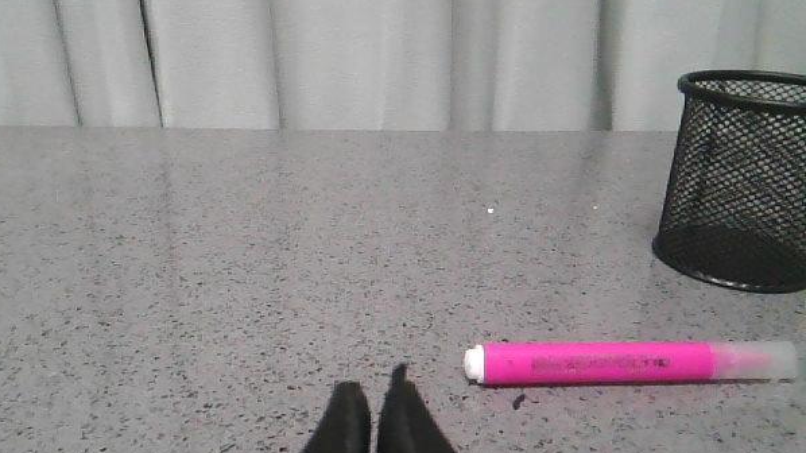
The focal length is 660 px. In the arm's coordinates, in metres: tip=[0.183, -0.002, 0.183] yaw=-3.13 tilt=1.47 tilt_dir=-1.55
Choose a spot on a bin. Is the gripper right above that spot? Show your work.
Bin: at (735, 179)
Where the gripper would land: below the image
Offset right in the image ≈ 0.177 m
Offset up in the image ≈ 0.216 m
Image right, in the arm's axes = (cos(yaw), sin(yaw)) = (cos(-3.13), sin(-3.13)) = (-1.000, -0.012)
Image up, in the arm's axes = (-sin(yaw), cos(yaw)) = (0.012, -1.000)
Move = offset right * image right + offset up * image up = 0.177 * (-1.000, -0.012) + 0.216 * (0.012, -1.000) = (-0.174, -0.218) m
New position = tip + move = (0.183, -0.002) + (-0.174, -0.218) = (0.009, -0.220) m
Length of the move = sqrt((-0.174)^2 + (-0.218)^2) = 0.279 m
Lined up (within 0.02 m)? 0.279 >= 0.02, so no
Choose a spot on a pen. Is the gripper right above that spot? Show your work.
Pen: at (627, 363)
Where the gripper would land: below the image
Offset right in the image ≈ 0.097 m
Offset up in the image ≈ 0.123 m
Image right, in the arm's axes = (cos(yaw), sin(yaw)) = (cos(-3.13), sin(-3.13)) = (-1.000, -0.012)
Image up, in the arm's axes = (-sin(yaw), cos(yaw)) = (0.012, -1.000)
Move = offset right * image right + offset up * image up = 0.097 * (-1.000, -0.012) + 0.123 * (0.012, -1.000) = (-0.096, -0.124) m
New position = tip + move = (0.183, -0.002) + (-0.096, -0.124) = (0.087, -0.126) m
Length of the move = sqrt((-0.096)^2 + (-0.124)^2) = 0.157 m
Lined up (within 0.02 m)? 0.157 >= 0.02, so no
